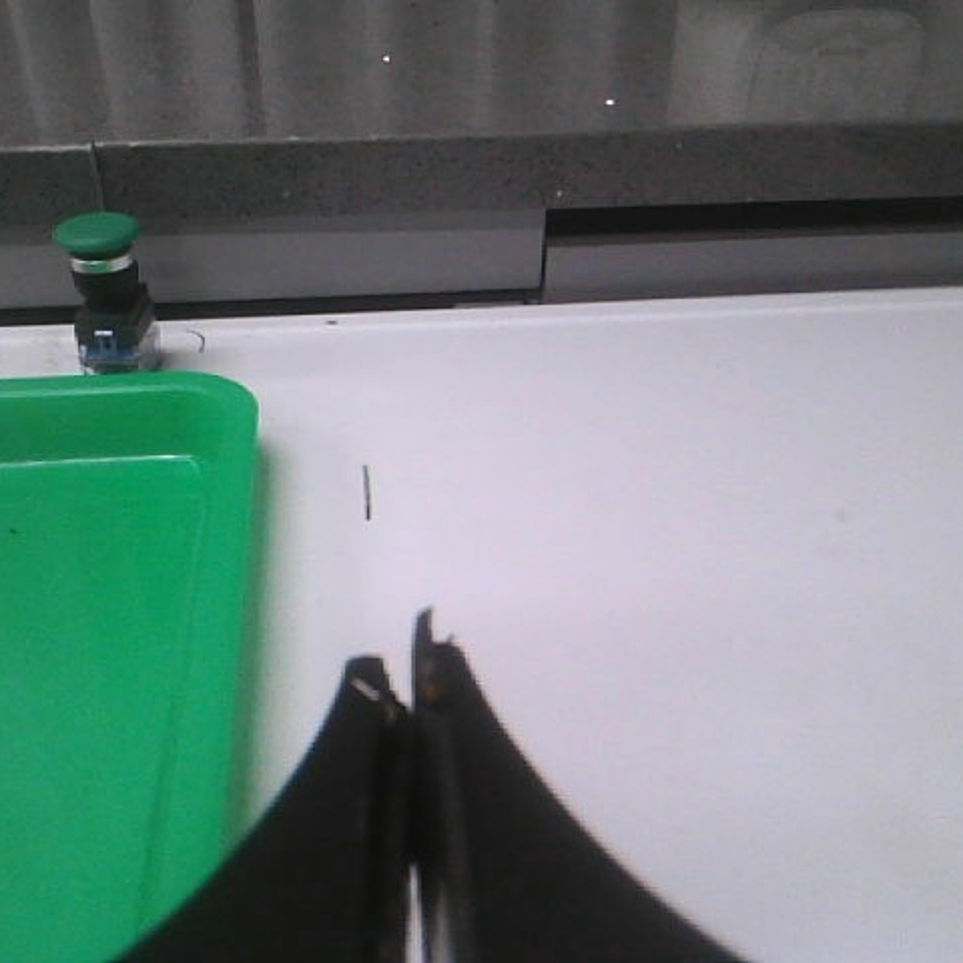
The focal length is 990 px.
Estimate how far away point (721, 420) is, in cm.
44.4
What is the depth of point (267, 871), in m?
0.072
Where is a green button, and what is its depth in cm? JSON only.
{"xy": [95, 235], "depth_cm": 43.8}
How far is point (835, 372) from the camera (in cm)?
47.9
